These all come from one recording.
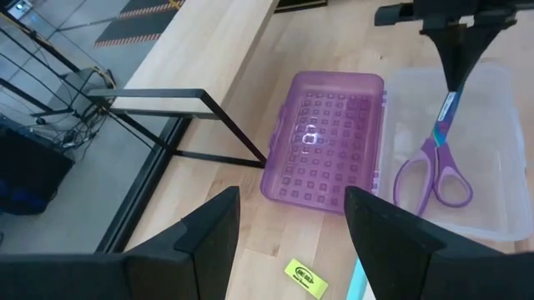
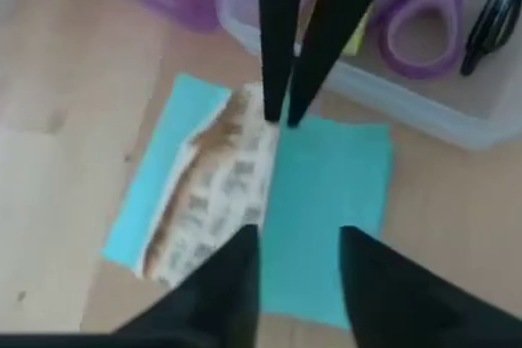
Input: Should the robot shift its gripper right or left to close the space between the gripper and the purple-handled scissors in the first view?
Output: right
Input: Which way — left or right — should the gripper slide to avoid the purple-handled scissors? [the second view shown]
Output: left
